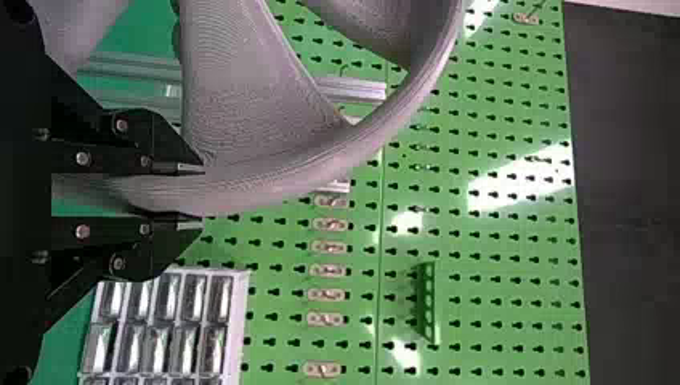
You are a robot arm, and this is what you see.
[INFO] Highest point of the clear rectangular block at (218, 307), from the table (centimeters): 8
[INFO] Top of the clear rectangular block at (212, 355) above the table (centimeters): 9
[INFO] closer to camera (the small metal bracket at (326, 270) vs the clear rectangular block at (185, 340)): clear rectangular block
